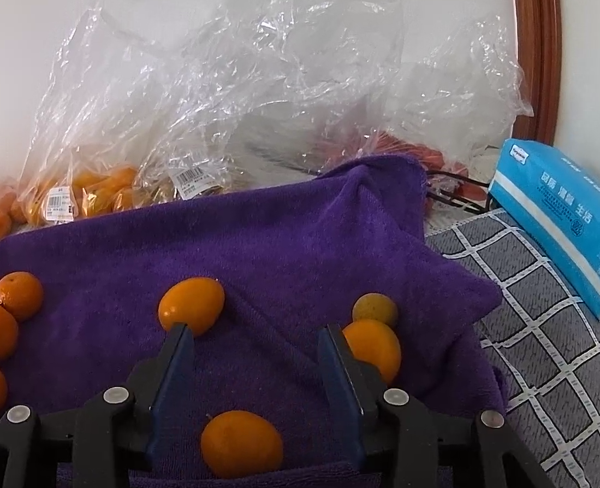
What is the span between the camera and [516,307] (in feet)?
0.603

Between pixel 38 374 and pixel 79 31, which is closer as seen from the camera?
pixel 38 374

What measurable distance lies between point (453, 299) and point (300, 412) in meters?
0.089

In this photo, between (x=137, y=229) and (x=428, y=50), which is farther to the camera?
(x=428, y=50)

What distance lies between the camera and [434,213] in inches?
10.55

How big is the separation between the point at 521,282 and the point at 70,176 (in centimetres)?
40.7

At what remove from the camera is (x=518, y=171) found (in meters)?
0.228

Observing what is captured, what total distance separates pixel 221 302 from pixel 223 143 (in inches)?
5.71

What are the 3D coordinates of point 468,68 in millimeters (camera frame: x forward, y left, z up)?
(306, -194, 192)

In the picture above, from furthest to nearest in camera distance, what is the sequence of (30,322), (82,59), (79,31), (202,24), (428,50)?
(428,50)
(202,24)
(82,59)
(79,31)
(30,322)

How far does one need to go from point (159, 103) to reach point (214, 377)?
268 mm

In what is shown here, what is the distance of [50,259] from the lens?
8.84 inches

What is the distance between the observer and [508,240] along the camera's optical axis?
0.222m

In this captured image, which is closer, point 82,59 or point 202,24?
point 82,59

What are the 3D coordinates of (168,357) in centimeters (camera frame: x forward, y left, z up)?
(8.7, 3.7, -3.3)

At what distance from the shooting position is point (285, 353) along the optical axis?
0.167 meters

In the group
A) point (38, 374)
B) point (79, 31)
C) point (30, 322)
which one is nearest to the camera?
point (38, 374)

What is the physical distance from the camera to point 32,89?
0.295 m

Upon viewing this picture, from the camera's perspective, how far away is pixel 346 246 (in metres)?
0.231

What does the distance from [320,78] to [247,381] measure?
0.209 meters

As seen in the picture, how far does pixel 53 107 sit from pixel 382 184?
0.335 m

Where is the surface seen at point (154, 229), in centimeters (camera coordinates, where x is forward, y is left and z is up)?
(24.4, 11.2, 1.1)

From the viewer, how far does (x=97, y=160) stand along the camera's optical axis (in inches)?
11.44
